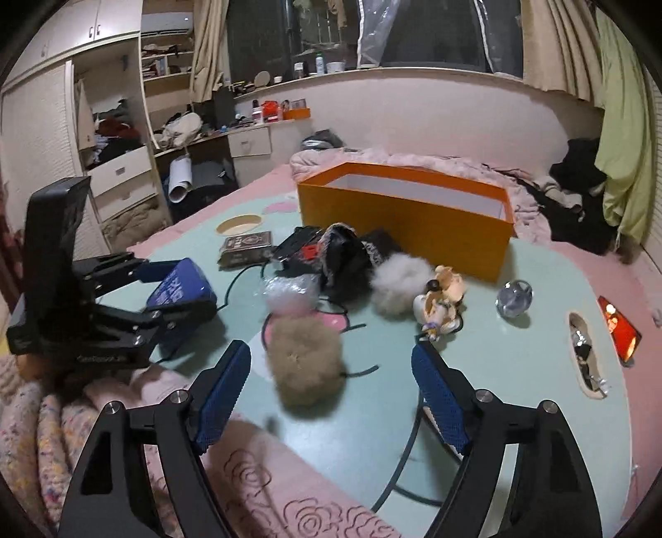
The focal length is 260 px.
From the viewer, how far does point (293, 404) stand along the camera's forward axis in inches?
5.26

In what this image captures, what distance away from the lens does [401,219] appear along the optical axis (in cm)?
23.9

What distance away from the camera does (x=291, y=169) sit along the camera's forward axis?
1175mm

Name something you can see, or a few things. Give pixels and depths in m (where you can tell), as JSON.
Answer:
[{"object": "brown fluffy ball", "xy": [305, 364], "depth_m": 0.128}, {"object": "figurine", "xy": [441, 300], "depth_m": 0.168}, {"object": "phone", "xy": [617, 331]}, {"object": "pink floral blanket", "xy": [257, 476], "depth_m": 0.084}, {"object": "table", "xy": [386, 366], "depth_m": 0.154}, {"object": "glass ball", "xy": [513, 297]}]

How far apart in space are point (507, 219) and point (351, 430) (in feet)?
0.80

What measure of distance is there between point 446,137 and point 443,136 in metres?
0.02

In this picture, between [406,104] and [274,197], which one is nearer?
[274,197]

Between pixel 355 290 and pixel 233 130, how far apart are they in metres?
1.63

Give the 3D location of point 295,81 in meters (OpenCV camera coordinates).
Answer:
(-0.217, -1.310, 1.329)

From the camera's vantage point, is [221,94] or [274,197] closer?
[274,197]

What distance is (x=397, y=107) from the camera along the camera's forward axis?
3.780 feet

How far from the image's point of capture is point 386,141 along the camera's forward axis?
1.31 m

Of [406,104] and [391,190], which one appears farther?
[406,104]

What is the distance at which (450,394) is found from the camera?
0.232 ft

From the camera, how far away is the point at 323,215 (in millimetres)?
289

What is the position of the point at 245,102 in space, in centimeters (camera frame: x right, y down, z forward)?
(-64.8, -138.4, 160.0)

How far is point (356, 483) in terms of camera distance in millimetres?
95

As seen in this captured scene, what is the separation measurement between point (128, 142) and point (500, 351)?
2.07m
